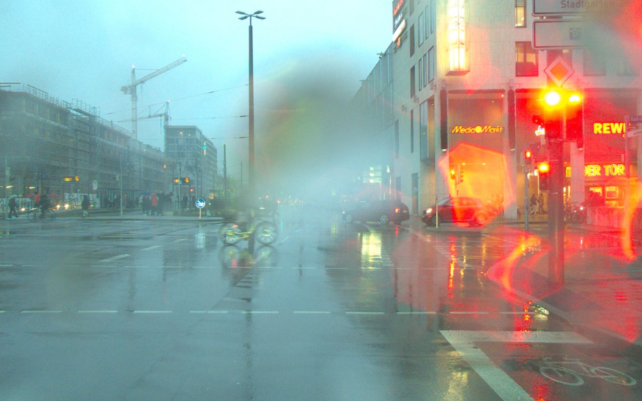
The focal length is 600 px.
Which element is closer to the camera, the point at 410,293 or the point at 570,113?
the point at 570,113

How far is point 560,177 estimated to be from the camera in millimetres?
57040

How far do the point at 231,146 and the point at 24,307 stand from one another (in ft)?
104

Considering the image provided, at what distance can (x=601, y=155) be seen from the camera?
48.5m

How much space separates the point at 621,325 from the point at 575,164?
41338mm

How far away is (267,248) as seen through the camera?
1887 cm

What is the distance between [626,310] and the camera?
7956mm

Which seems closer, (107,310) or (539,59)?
(107,310)

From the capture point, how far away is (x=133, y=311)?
312 inches

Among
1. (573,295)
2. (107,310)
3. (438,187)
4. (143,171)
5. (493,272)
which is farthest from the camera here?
(438,187)

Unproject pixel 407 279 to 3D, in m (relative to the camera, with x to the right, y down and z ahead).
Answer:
(8.04, 6.99, 56.07)

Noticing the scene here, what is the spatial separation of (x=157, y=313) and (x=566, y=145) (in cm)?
4647

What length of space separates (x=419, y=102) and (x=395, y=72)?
1152 centimetres

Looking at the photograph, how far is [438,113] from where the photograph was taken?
45.1 metres

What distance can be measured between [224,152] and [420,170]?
18813 mm

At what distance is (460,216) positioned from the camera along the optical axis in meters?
32.8

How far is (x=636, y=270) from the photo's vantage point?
11211 millimetres

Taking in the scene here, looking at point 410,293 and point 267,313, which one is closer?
point 267,313

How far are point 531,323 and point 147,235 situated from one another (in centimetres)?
3384

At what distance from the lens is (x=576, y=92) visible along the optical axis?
4514 centimetres

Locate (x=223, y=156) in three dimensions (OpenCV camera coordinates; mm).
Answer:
(-6376, -2772, 39541)

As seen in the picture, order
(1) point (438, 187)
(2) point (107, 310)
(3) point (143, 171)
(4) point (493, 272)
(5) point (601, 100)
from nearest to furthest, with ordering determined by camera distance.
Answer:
(2) point (107, 310) < (4) point (493, 272) < (3) point (143, 171) < (1) point (438, 187) < (5) point (601, 100)

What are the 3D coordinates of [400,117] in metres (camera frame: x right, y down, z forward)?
(7.85, -7.86, 59.63)
